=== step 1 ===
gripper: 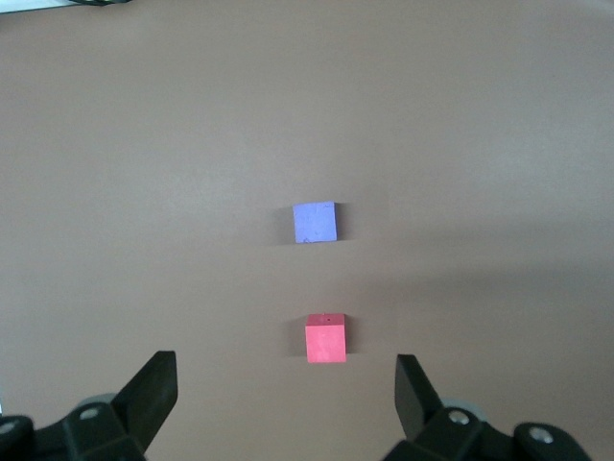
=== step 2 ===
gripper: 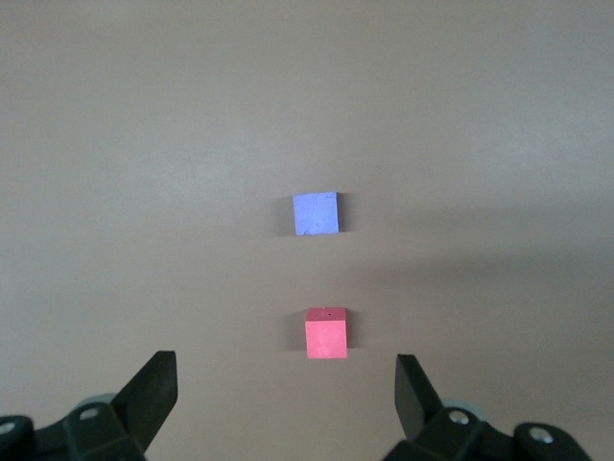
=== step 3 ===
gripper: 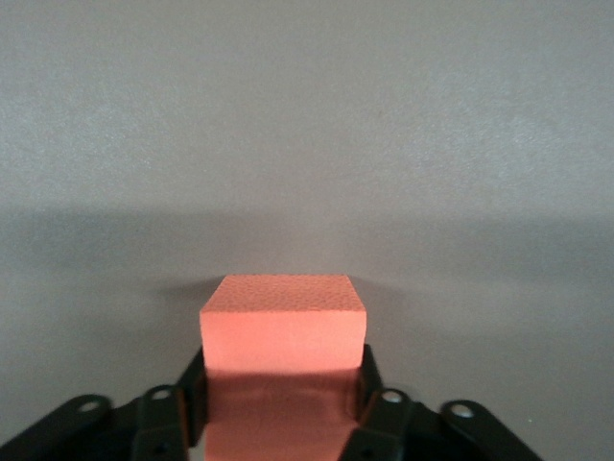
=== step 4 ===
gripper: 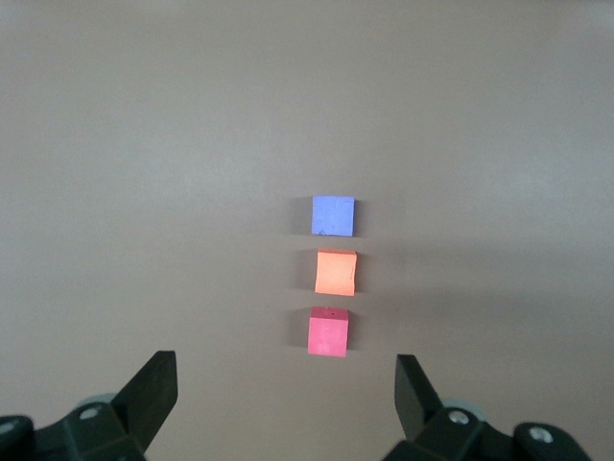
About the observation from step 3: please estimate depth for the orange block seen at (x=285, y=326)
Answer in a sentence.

The picture puts the orange block seen at (x=285, y=326) at a depth of 13.1 centimeters.

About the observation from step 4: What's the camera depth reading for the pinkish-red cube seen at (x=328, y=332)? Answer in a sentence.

The scene depth at the pinkish-red cube seen at (x=328, y=332) is 57.8 centimeters.

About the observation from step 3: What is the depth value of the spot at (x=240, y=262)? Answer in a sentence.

The spot at (x=240, y=262) appears at a camera distance of 18.3 centimeters.

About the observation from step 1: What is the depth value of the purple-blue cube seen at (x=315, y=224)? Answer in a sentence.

From the lens, the purple-blue cube seen at (x=315, y=224) is about 56.0 centimeters away.

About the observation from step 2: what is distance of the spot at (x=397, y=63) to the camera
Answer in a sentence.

The scene depth at the spot at (x=397, y=63) is 55.6 centimeters.

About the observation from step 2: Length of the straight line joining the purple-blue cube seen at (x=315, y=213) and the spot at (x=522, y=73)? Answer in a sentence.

The vector from the purple-blue cube seen at (x=315, y=213) to the spot at (x=522, y=73) has a length of 37.1 centimeters.

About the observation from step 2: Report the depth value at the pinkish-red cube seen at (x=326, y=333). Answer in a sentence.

The range from the camera to the pinkish-red cube seen at (x=326, y=333) is 55.5 centimeters.

